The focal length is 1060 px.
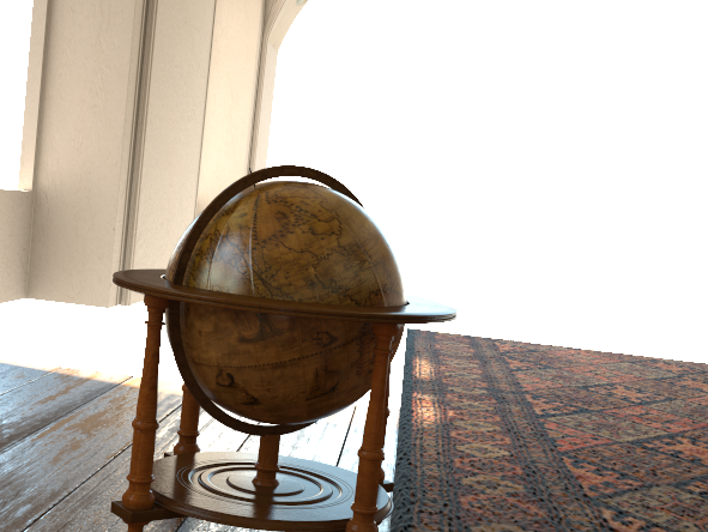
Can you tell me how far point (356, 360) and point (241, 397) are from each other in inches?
16.6

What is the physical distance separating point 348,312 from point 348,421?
3307 mm

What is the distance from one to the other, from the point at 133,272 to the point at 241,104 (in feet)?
50.0

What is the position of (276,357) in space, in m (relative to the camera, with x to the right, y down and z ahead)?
(-0.26, 0.31, 3.54)

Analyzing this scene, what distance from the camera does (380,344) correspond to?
354 cm

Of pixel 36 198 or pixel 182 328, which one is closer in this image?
pixel 182 328

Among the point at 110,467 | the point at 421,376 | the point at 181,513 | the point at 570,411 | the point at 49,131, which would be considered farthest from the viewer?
the point at 49,131

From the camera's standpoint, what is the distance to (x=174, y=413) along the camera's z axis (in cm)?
619

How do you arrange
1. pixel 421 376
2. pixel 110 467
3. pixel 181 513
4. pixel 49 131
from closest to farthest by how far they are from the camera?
pixel 181 513, pixel 110 467, pixel 421 376, pixel 49 131

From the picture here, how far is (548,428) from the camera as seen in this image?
6971 millimetres

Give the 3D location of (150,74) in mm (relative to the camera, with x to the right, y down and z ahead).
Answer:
(-2205, -2065, 11484)

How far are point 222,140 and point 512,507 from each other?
1472 cm

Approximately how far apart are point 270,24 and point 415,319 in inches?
643

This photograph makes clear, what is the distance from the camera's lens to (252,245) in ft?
11.7

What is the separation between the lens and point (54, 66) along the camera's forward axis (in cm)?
1106

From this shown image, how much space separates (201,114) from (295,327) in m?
11.2

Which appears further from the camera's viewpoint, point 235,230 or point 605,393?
point 605,393

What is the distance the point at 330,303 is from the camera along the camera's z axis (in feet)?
11.6

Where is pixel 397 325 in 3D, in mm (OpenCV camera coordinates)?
(142, 197, 3529)

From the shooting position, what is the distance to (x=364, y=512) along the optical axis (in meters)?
3.54

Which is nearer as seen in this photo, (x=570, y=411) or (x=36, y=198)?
(x=570, y=411)

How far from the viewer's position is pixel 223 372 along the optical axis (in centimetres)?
362

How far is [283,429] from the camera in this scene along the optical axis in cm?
401
